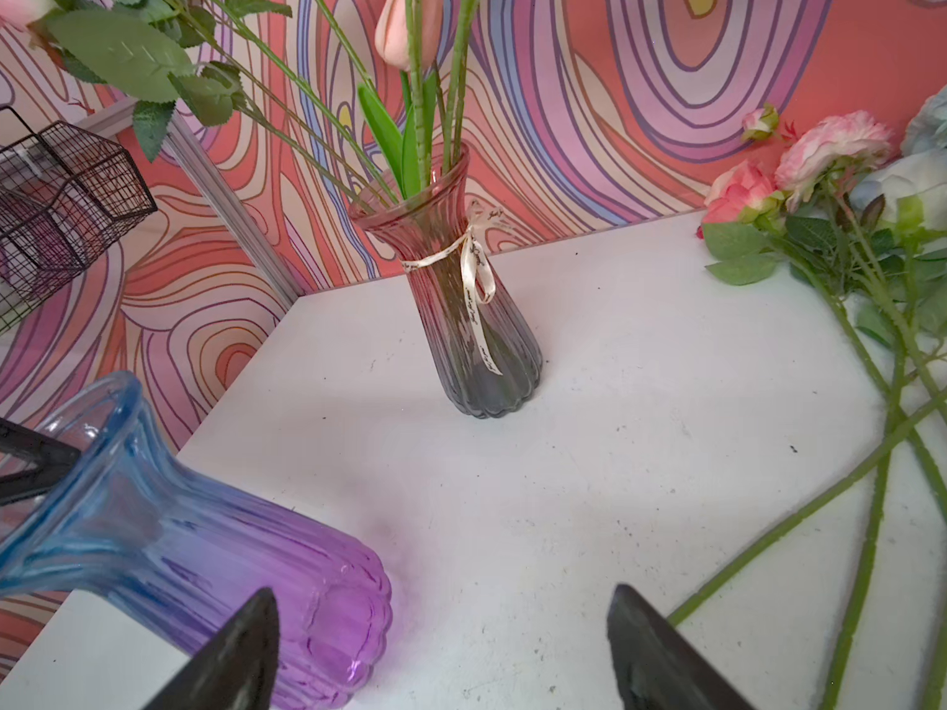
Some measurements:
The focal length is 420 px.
> Measuring x from the photo's centre, increasing to the right, is the stem @ 929,694's horizontal error positive or negative?
positive
> To have a horizontal scan of the image reach the purple-blue vase @ 144,534 before the stem @ 929,694, should it begin at the left or right edge?
left
